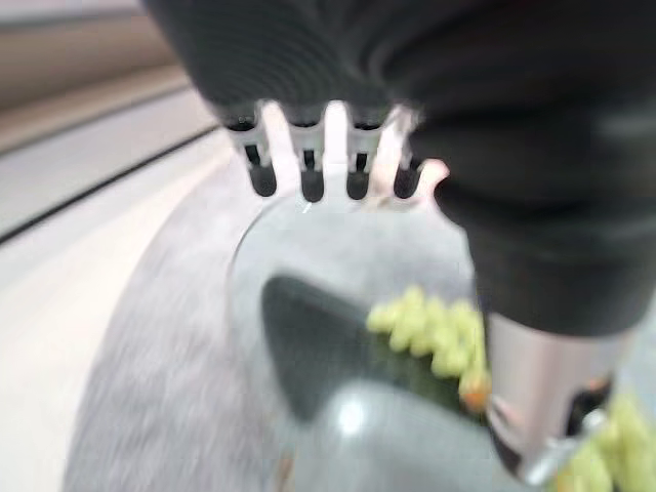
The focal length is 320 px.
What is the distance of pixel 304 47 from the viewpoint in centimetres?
6.4

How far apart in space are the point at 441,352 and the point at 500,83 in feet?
1.00

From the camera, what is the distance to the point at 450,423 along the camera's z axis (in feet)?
0.98

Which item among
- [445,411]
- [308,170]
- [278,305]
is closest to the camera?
[308,170]

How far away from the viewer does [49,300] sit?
78.5 cm

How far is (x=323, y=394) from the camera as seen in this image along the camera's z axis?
0.923 feet

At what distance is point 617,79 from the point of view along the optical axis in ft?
0.12

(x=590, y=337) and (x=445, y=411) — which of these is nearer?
(x=590, y=337)

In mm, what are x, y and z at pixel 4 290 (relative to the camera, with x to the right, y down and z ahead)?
(-833, 58, 793)

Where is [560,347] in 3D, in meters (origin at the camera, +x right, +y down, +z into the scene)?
(0.043, 0.015, 0.061)

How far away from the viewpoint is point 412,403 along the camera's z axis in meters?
0.31

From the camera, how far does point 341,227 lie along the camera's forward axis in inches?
19.53

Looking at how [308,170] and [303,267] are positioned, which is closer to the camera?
[308,170]

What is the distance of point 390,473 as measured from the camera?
266 millimetres

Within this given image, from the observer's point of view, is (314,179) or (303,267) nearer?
(314,179)

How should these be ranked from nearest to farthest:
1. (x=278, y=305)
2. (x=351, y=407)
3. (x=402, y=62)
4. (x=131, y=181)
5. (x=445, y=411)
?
(x=402, y=62)
(x=351, y=407)
(x=445, y=411)
(x=278, y=305)
(x=131, y=181)

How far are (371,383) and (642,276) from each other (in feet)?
0.98

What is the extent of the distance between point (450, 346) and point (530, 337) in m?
0.27

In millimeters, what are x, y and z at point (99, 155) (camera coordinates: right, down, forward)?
(-813, -388, 1097)

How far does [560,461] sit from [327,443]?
16.6cm

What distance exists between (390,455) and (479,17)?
1.009ft

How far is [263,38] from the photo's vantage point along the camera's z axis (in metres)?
0.06

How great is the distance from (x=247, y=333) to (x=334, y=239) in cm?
19.5
